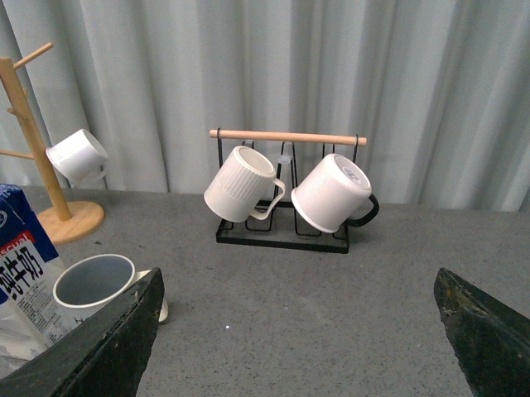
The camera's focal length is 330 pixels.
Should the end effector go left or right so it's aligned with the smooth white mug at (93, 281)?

left

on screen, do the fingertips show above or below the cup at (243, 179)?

below

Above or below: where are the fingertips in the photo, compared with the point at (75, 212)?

below

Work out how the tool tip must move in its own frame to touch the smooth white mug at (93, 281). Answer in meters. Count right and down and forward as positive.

(-0.212, 0.204, 0.211)

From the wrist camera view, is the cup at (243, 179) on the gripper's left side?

yes

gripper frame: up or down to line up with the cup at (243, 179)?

down

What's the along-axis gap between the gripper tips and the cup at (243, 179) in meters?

0.359

